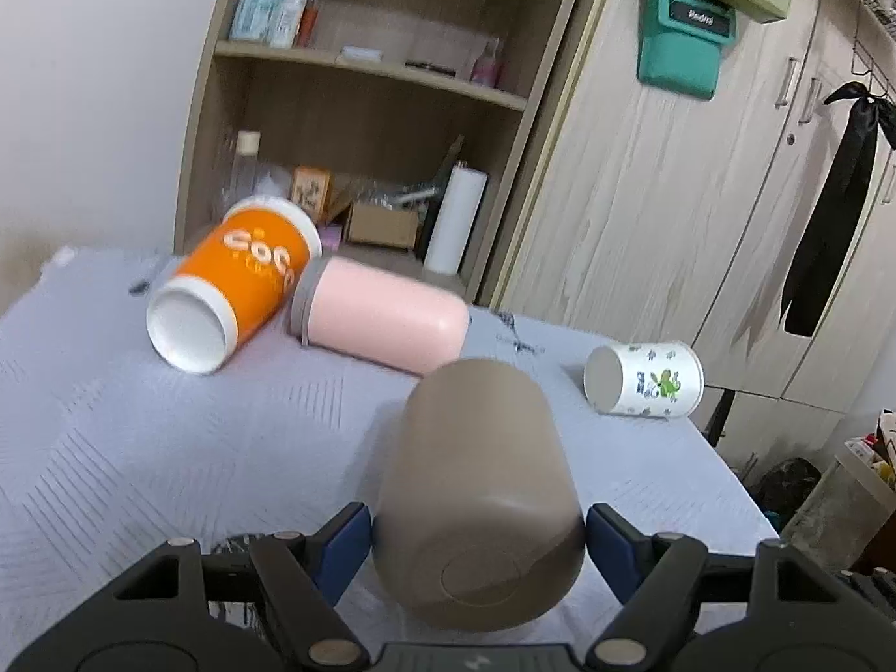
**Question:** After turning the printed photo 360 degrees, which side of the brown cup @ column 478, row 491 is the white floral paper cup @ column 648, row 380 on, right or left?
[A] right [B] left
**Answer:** [A]

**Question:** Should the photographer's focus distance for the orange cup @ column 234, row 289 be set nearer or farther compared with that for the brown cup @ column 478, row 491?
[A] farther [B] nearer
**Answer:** [A]

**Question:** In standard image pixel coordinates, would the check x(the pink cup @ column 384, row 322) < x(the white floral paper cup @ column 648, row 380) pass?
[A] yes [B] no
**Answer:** [A]

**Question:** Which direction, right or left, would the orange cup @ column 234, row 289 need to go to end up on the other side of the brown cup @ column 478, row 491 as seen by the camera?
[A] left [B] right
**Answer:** [B]

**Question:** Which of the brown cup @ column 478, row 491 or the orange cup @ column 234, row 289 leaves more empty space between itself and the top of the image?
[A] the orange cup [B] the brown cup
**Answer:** [B]

